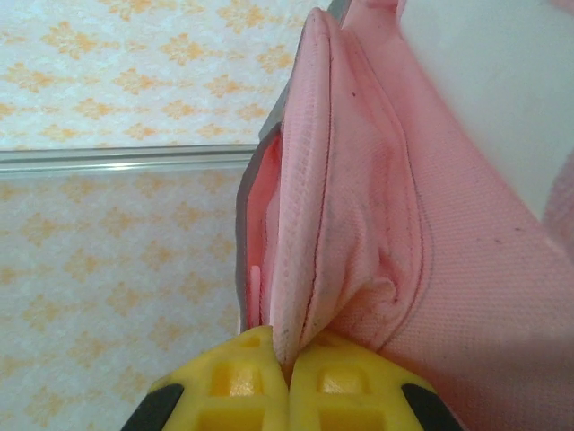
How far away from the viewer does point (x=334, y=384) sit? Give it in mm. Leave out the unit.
72
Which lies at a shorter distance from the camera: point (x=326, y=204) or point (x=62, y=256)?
point (x=326, y=204)
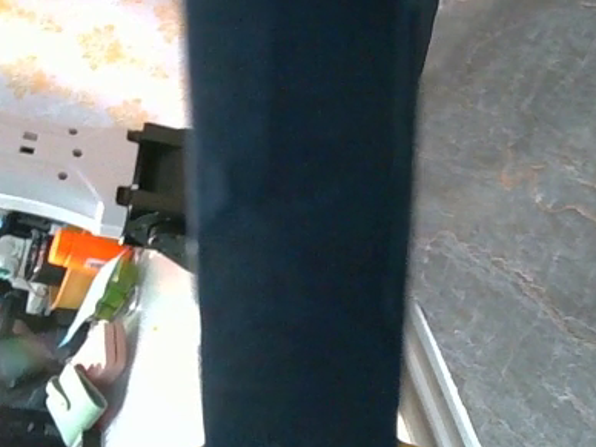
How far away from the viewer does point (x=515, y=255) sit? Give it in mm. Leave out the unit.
304
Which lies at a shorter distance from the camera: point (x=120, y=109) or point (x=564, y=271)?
point (x=564, y=271)
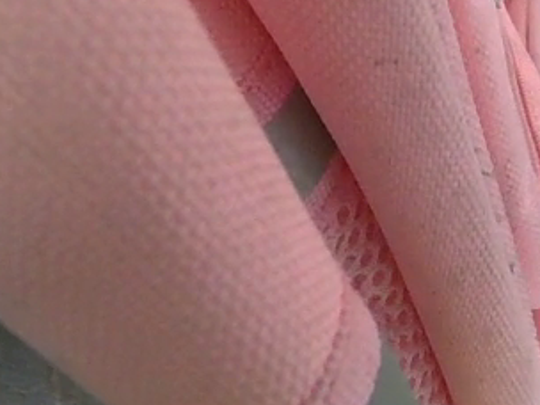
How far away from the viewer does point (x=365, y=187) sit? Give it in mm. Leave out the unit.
84
